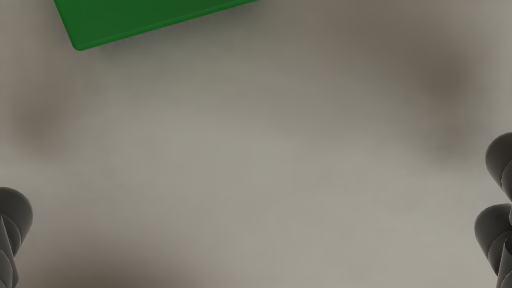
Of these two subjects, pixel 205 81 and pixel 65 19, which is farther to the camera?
pixel 205 81

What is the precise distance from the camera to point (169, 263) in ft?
0.56

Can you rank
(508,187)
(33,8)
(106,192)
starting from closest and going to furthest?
(508,187) → (33,8) → (106,192)

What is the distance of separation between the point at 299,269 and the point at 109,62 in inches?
4.20

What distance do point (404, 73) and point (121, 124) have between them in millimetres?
99

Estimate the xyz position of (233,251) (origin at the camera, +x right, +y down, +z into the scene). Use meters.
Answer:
(-0.009, 0.043, 0.170)

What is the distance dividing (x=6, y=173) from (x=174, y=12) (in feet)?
0.30

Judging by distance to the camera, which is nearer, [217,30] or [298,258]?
[217,30]

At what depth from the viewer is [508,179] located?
0.11 metres

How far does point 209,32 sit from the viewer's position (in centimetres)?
14.0

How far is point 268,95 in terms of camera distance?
0.15m

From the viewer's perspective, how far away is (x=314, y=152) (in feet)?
0.51

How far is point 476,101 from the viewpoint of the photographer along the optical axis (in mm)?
148

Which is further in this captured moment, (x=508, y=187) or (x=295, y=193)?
(x=295, y=193)

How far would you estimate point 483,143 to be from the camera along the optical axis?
0.505 feet

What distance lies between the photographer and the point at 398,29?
14.0 cm

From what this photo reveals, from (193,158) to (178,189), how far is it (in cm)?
1.4

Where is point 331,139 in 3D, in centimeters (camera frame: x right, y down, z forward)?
(2.7, -0.2, 15.3)

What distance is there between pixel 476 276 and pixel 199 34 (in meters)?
0.14

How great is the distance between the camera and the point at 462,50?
0.466 ft

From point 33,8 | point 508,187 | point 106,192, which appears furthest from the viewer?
point 106,192

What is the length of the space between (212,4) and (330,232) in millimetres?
96

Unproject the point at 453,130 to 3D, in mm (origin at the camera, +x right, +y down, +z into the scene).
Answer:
(70, -5, 152)
